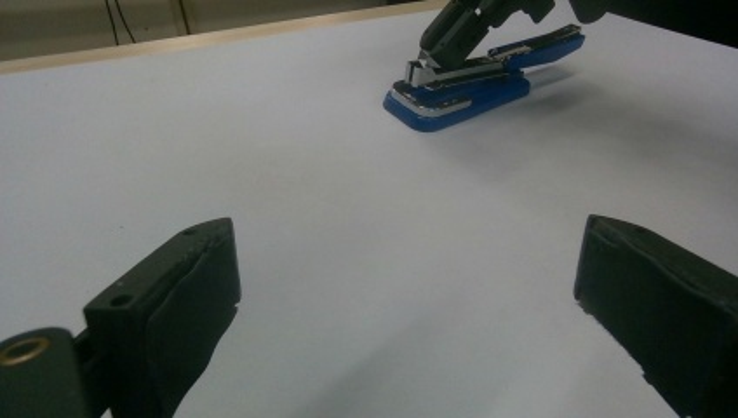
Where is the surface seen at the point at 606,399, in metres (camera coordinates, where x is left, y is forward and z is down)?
(-0.094, 0.146, 0.075)

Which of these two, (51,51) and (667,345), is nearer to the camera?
(667,345)

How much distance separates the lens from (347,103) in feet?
1.002

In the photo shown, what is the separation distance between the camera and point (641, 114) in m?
0.324

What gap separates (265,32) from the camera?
47.0cm

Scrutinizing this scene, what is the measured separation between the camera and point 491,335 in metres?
0.164

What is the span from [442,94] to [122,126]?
0.763ft

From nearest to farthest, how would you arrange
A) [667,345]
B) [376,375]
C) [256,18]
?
1. [667,345]
2. [376,375]
3. [256,18]

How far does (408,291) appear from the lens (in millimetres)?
177

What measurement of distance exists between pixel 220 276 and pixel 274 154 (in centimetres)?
17.9

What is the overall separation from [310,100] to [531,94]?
19.7cm

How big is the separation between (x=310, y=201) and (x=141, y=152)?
12.0 centimetres

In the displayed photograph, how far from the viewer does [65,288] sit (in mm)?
167

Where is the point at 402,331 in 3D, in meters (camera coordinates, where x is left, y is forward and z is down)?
(-0.015, 0.162, 0.053)

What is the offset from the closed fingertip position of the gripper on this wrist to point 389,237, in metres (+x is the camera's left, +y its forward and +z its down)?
(-0.001, 0.089, 0.009)

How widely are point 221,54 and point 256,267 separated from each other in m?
0.265

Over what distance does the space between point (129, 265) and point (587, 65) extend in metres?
0.448

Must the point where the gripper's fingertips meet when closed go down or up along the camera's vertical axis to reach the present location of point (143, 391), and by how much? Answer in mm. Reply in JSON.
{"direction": "down", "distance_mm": 23}

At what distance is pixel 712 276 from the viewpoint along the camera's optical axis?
0.066 meters

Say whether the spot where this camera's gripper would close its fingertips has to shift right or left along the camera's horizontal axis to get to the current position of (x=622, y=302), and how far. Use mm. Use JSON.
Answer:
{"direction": "right", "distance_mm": 43}

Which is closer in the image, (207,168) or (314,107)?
(207,168)

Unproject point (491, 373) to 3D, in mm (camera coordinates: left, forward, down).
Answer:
(-50, 151, 67)

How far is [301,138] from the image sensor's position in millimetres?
265

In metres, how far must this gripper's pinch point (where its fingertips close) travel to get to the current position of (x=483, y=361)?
0.080

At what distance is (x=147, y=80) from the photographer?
0.314 m

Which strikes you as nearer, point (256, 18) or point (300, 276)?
point (300, 276)

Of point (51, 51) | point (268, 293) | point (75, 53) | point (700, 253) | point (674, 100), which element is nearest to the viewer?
point (268, 293)
